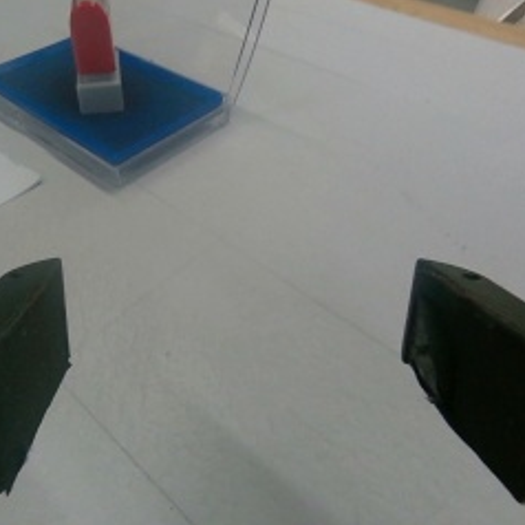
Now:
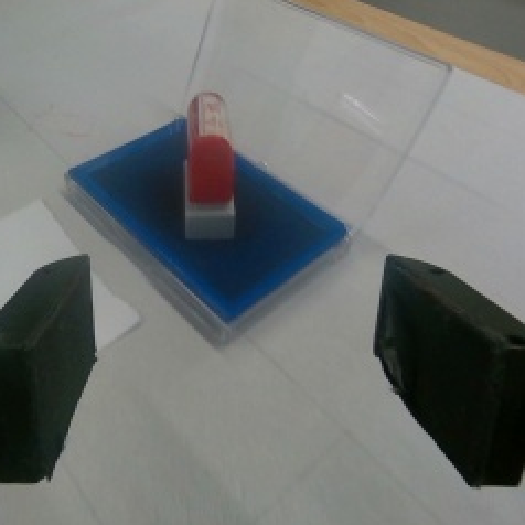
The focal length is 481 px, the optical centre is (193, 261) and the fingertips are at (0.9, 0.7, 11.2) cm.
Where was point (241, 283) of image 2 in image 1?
[129, 138]
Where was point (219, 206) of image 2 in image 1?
[106, 76]
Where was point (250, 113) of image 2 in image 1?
[132, 20]
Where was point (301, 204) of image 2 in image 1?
[183, 82]
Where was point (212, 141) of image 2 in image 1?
[88, 9]
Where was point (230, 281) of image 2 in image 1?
[119, 137]
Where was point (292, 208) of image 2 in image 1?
[175, 86]
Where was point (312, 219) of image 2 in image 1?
[190, 91]
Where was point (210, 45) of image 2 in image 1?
out of view
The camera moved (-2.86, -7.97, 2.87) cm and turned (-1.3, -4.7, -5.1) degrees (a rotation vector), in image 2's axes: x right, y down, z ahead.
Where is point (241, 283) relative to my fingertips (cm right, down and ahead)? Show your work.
Same point in image 1: (129, 138)
Lens distortion: small
Without the rotation = (129, 138) rotated by (1.3, 4.7, 5.1) degrees = (180, 124)
Parallax in y = 124 − 283 = -159 px
Pixels from centre = 124 − 261 = -137 px
Depth = (focal length × move down − pixels from centre × move ahead) ÷ parallax = (481 × (-7.97) − (-137) × 2.87) ÷ (-159) = (-3833.57 − (-393.19)) ÷ (-159) = -3440.38 ÷ (-159) = 21.6 cm
Right of the camera = (x − centre x) × depth ÷ focal length = (241 − 193) × 21.6 ÷ 481 = 2.2 cm
Down from the camera = (y − centre y) × depth ÷ focal length = (283 − 261) × 21.6 ÷ 481 = 1.0 cm
From the fingertips = (right, down, depth) − fingertips = (2.2, 1.0, 21.6) − (0.9, 0.7, 11.2) = (1.3, 0.3, 10.4) cm
If I closed now, would that point be between the fingertips? no
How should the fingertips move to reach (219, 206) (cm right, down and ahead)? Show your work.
Same point in image 1: (106, 76)
Lens distortion: small
Without the rotation = (106, 76) rotated by (1.3, 4.7, 5.1) degrees = (163, 60)
Parallax in y = 60 − 206 = -146 px
Pixels from centre = 60 − 261 = -201 px
Depth = (focal length × move down − pixels from centre × move ahead) ÷ parallax = (481 × (-7.97) − (-201) × 2.87) ÷ (-146) = (-3833.57 − (-576.87)) ÷ (-146) = -3256.7 ÷ (-146) = 22.3 cm
Right of the camera = (x − centre x) × depth ÷ focal length = (219 − 193) × 22.3 ÷ 481 = 1.2 cm
Down from the camera = (y − centre y) × depth ÷ focal length = (206 − 261) × 22.3 ÷ 481 = -2.5 cm
From the fingertips = (right, down, depth) − fingertips = (1.2, -2.5, 22.3) − (0.9, 0.7, 11.2) = (0.3, -3.2, 11.1) cm
If I closed now, would that point be between the fingertips? no
